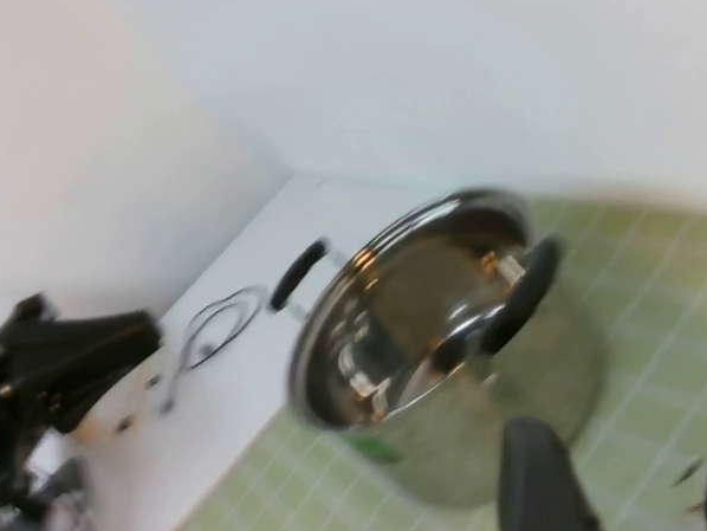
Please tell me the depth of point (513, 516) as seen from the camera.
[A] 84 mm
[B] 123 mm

A

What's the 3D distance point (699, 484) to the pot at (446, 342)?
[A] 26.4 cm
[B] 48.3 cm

A

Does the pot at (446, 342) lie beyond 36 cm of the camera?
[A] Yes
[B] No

A

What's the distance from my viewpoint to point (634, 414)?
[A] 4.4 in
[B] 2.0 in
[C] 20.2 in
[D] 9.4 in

C

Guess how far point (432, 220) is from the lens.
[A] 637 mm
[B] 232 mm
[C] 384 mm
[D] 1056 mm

A

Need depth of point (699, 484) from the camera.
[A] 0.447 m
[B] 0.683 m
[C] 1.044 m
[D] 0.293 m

A

